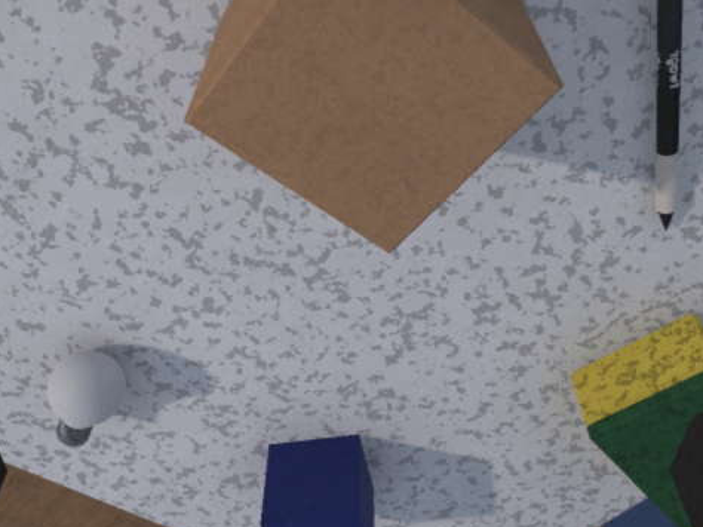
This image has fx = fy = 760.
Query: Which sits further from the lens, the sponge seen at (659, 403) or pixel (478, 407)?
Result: Pixel (478, 407)
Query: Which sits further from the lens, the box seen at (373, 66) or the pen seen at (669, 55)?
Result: The pen
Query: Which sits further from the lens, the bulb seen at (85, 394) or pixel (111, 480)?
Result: Pixel (111, 480)
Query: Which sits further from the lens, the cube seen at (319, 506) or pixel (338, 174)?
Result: The cube seen at (319, 506)
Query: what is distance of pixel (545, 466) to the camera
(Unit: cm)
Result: 36.5 centimeters
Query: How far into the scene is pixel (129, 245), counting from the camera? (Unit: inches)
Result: 11.2 inches
